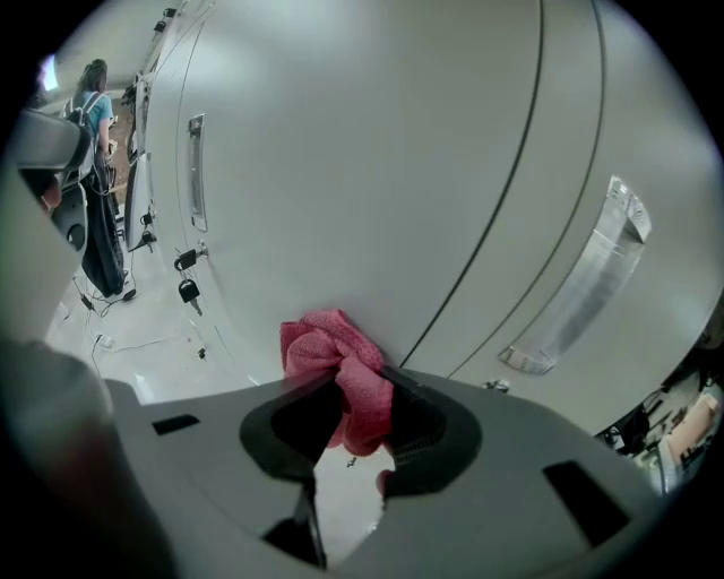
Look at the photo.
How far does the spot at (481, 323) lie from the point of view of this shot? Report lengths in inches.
About 2.9 inches.
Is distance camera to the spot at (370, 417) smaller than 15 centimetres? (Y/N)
Y.
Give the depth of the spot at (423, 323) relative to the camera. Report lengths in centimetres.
About 8.7 centimetres.
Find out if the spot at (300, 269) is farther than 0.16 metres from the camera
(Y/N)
N.
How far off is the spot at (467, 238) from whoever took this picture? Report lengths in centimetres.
About 6.0 centimetres.
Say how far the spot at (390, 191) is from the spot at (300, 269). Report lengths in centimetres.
About 6.9 centimetres.
